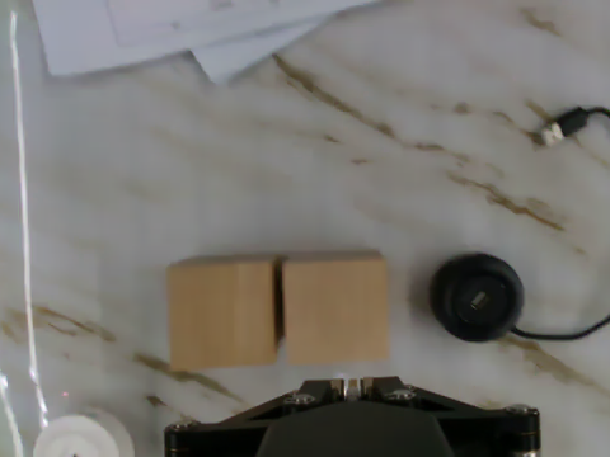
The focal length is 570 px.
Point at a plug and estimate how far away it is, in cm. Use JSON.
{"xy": [572, 121], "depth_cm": 37.3}
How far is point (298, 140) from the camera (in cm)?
36.5
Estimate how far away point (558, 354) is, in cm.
39.4
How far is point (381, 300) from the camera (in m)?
0.32
